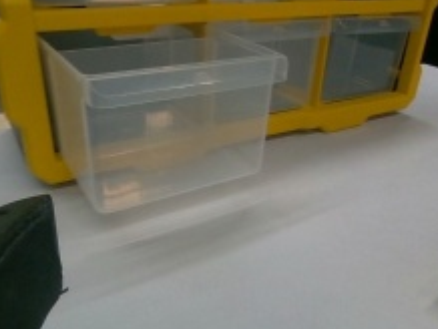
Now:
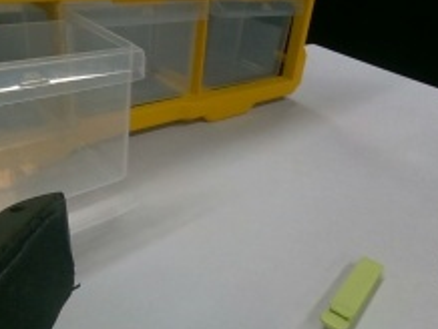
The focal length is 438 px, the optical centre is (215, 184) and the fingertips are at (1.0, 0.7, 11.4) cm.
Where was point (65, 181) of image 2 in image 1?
[204, 174]
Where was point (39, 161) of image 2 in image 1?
[180, 159]
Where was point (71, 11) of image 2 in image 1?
[217, 29]
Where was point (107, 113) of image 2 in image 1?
[243, 119]
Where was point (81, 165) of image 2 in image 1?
[219, 162]
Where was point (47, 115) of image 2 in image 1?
[187, 121]
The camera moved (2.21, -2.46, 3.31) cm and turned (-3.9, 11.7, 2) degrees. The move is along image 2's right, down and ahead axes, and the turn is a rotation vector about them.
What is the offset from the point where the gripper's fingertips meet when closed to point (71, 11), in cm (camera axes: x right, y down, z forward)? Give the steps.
In image 1: (217, 29)
Lens distortion: small
Without the rotation = (217, 29) rotated by (3.9, -11.7, -2) degrees = (119, -8)
Parallax in x = 119 − 71 = 48 px
Pixels from centre = 119 − 215 = -96 px
Depth = (focal length × move right − pixels from centre × move ahead) / parallax = (438 × 2.21 − (-96) × 3.31) / 48 = (967.98 − (-317.76)) / 48 = 1285.74 / 48 = 26.8 cm
Right of the camera ≈ -8.9 cm
Down from the camera ≈ -10.8 cm
Offset = (right, down, depth) − fingertips = (-8.9, -10.8, 26.8) − (1.0, 0.7, 11.4) = (-9.9, -11.5, 15.4) cm
Between the fingers? no
